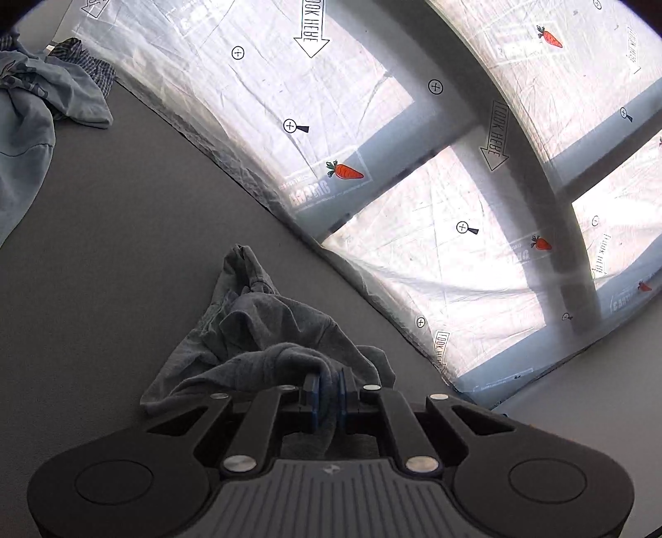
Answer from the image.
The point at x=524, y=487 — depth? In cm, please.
The camera is separated from the point at x=524, y=487 by 4.5 centimetres.
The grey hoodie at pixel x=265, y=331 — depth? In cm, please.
The camera is separated from the grey hoodie at pixel x=265, y=331 by 28.6 centimetres.
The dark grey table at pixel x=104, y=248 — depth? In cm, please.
The camera is separated from the dark grey table at pixel x=104, y=248 by 26.9 centimetres.
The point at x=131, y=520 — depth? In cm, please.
The camera is separated from the point at x=131, y=520 by 3.7 centimetres.
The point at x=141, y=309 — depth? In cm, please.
The camera is separated from the point at x=141, y=309 by 27.8 centimetres.
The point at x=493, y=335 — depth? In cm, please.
The camera is separated from the point at x=493, y=335 by 80.6 centimetres.
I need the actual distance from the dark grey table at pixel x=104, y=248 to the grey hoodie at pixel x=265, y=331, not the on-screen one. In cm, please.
Taking depth into account, the dark grey table at pixel x=104, y=248 and the grey hoodie at pixel x=265, y=331 are 20.6 centimetres apart.
